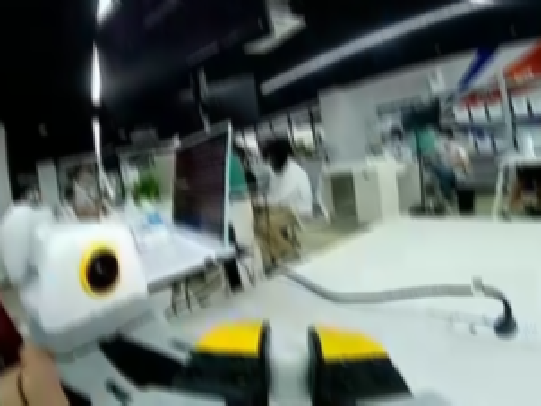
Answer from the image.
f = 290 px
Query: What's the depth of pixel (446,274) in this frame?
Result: 512 mm.
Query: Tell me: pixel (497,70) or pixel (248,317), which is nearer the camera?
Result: The nearer one is pixel (248,317).
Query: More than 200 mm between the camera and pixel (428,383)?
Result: yes
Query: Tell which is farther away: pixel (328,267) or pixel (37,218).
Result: The more distant is pixel (328,267).
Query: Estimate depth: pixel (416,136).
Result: Estimated at 3412 mm.
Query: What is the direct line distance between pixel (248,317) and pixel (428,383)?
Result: I get 355 mm.
